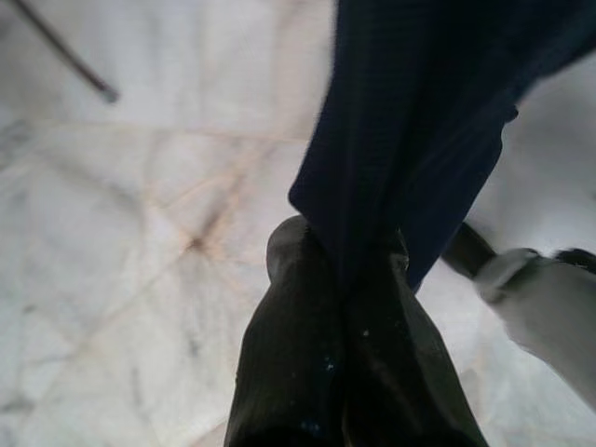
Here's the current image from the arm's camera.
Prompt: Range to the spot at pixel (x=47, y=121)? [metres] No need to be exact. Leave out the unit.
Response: 0.83

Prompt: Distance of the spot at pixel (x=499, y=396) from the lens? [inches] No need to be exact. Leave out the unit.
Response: 24

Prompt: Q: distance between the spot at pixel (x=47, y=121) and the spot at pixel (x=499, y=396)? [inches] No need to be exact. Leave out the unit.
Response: 42

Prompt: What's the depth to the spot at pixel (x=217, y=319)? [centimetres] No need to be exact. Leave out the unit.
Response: 71

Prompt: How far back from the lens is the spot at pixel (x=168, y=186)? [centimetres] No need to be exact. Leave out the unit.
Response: 74

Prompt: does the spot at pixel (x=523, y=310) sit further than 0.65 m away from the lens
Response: No

